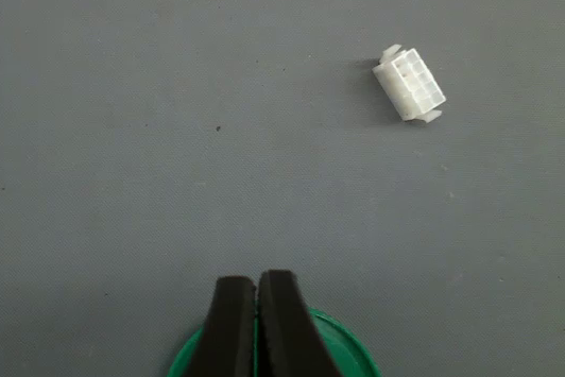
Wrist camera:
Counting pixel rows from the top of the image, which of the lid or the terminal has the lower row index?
the terminal
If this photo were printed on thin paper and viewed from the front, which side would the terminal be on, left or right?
right
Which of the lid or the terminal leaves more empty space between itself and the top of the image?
the lid
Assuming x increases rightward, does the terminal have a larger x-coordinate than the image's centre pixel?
yes
